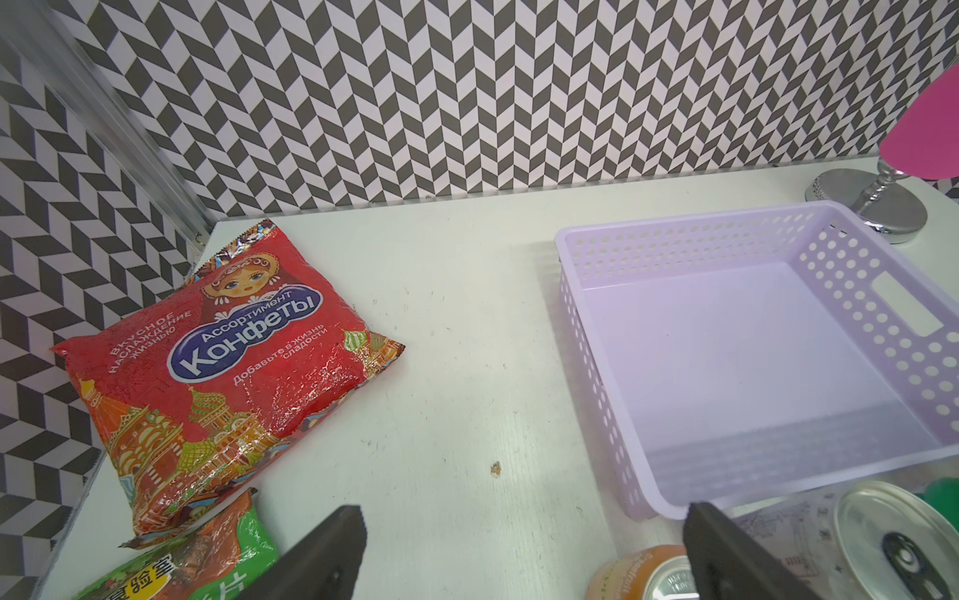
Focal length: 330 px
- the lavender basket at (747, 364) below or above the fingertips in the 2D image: above
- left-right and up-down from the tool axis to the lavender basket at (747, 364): right by 25.0 cm, down by 10.8 cm
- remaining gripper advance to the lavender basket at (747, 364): 23.6 cm
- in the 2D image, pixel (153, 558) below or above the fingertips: below
